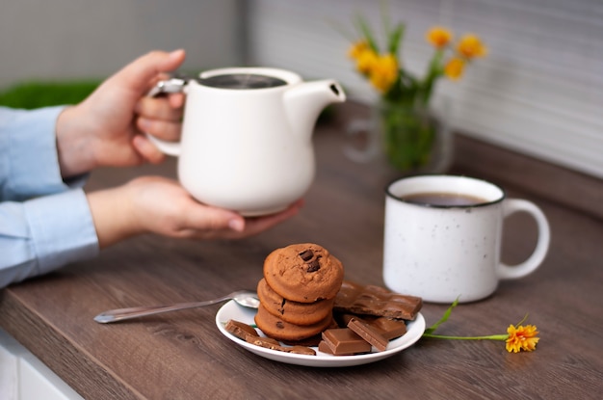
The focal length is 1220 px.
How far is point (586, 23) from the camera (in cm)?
119.8
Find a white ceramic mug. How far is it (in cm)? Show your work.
Position in the image: (453, 239)
Edge pixels: (385, 239), (549, 237)
Span in the image = √((549 - 385)² + (239 - 237)²) = 164 px
Real span ≈ 12.9 cm
Distance from the camera = focal length · real span / span in the image = 1220 · 12.9 / 164 = 96.0 cm
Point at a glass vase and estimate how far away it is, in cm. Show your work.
Position in the image: (405, 138)
Edge pixels: (347, 132), (452, 142)
Span in the image = √((452 - 347)² + (142 - 132)²) = 105 px
Real span ≈ 11.0 cm
Distance from the camera = focal length · real span / span in the image = 1220 · 11.0 / 105 = 127.8 cm
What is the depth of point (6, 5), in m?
1.623
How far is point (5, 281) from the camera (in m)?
1.014
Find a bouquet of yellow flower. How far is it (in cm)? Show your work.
Position in the image: (409, 86)
Edge pixels: (402, 169), (404, 24)
Span in the image = √((404 - 402)² + (169 - 24)²) = 145 px
Real span ≈ 15.1 cm
Distance from the camera = focal length · real span / span in the image = 1220 · 15.1 / 145 = 127.0 cm
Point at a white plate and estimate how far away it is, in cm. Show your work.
Position in the image: (320, 356)
Edge pixels: (220, 331), (412, 344)
Span in the image = √((412 - 220)² + (344 - 331)²) = 192 px
Real span ≈ 14.0 cm
Distance from the camera = focal length · real span / span in the image = 1220 · 14.0 / 192 = 89.0 cm
